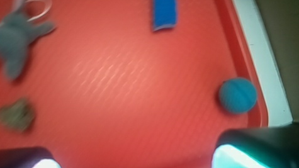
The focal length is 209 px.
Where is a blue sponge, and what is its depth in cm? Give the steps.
Location: (164, 2)
Edge pixels: (153, 2), (175, 2)
Apparent size = 175 - 153 = 22 px
Actual size ≈ 2.7 cm
Depth = focal length * actual size / apparent size = 209 * 2.7 / 22 = 25.7 cm
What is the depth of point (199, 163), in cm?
23.7
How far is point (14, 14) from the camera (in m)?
0.218
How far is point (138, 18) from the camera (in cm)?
26.0
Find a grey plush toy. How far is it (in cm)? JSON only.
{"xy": [12, 40], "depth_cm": 20.2}
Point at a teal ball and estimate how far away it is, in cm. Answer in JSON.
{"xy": [238, 94], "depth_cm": 22.5}
